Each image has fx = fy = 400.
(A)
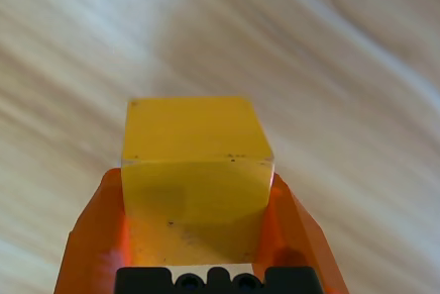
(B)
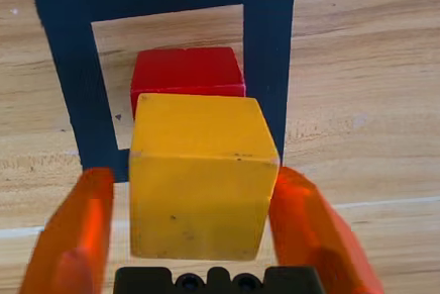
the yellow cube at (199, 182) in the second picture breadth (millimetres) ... 40
